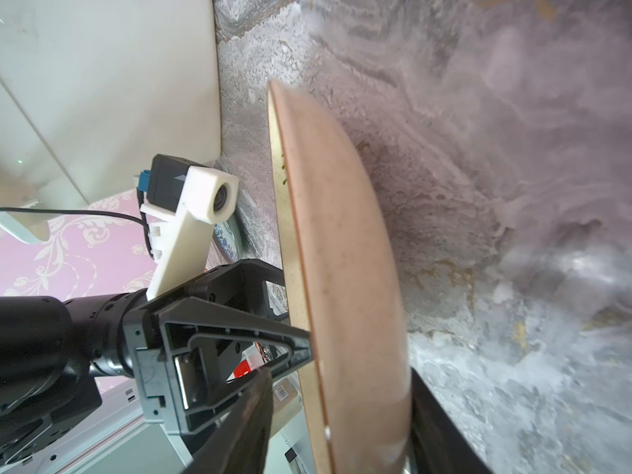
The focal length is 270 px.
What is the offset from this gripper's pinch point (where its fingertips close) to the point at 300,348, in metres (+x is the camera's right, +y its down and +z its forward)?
(-0.014, 0.010, 0.056)

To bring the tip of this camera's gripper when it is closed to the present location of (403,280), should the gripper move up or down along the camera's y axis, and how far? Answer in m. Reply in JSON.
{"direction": "up", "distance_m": 0.026}

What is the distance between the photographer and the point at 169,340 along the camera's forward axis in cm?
14.6

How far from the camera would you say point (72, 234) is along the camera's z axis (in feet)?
2.102

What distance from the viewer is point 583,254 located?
7.5cm

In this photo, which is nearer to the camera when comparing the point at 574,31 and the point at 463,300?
the point at 574,31

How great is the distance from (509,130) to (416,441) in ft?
0.299

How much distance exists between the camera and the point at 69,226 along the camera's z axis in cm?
63.5

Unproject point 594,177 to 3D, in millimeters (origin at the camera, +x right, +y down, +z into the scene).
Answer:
(76, -15, 66)

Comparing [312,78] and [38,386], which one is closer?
[312,78]

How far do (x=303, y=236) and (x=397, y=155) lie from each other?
73 millimetres

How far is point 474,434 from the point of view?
0.145 meters

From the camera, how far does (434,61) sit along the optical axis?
0.292 feet

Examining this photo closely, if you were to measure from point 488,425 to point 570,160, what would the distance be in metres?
0.129

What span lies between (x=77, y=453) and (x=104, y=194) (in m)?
0.353

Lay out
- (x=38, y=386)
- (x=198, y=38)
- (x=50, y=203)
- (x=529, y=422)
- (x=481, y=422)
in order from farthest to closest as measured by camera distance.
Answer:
(x=50, y=203) → (x=198, y=38) → (x=38, y=386) → (x=481, y=422) → (x=529, y=422)

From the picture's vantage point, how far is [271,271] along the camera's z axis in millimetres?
227

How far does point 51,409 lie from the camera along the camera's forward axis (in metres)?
0.195

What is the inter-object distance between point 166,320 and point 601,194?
0.180m

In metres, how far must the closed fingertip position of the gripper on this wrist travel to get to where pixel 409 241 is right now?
0.071

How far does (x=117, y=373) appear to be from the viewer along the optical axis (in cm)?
19.3

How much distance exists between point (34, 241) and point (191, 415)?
8.19 inches

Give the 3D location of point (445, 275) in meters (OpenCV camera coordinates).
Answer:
(0.060, 0.016, 0.120)

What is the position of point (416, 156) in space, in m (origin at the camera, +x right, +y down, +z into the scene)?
(0.043, -0.032, 0.109)

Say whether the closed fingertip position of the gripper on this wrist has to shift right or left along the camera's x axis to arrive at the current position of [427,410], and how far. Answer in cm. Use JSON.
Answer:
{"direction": "right", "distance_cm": 2.5}

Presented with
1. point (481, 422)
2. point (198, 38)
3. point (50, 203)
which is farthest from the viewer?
point (50, 203)

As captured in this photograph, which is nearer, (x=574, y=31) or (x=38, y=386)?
(x=574, y=31)
